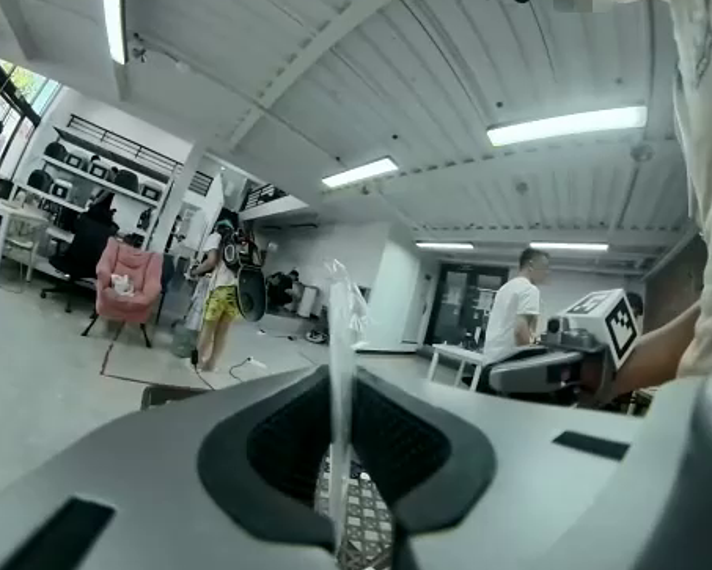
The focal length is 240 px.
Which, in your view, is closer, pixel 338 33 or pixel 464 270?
pixel 338 33

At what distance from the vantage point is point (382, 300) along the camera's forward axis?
5.02 meters

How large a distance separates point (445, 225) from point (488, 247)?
3.804ft

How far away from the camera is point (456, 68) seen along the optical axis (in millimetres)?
1323

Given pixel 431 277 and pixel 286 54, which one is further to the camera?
pixel 431 277

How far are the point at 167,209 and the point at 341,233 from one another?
363.2 cm

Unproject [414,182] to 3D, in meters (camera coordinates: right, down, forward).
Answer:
(0.821, -1.396, 3.046)

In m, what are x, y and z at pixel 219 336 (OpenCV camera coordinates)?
(-1.229, 0.500, 1.966)

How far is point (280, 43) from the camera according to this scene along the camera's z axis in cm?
134.1

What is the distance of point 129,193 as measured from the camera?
2.11 meters

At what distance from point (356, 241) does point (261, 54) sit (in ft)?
13.06

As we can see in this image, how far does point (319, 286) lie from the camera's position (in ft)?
18.20

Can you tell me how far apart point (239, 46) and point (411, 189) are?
2672mm

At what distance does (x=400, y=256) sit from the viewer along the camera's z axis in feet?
16.87

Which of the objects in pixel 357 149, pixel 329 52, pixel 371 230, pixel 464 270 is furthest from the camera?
pixel 464 270

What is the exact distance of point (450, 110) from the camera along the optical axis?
1.78 meters

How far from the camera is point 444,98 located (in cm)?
165.8

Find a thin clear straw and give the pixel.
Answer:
[341, 324]
